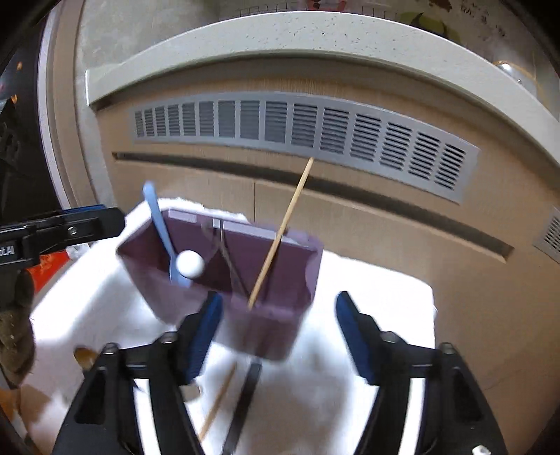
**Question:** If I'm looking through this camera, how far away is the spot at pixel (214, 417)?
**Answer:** 14.8 cm.

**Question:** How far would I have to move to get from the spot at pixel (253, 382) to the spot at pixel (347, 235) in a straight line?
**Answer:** 23.7 cm.

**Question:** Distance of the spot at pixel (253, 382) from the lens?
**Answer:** 18.4 cm.

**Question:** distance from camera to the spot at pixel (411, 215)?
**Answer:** 26.1 cm.

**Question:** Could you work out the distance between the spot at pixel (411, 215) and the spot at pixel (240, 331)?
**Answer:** 26.2 cm.

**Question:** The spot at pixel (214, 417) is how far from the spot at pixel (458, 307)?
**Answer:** 43.5 cm.

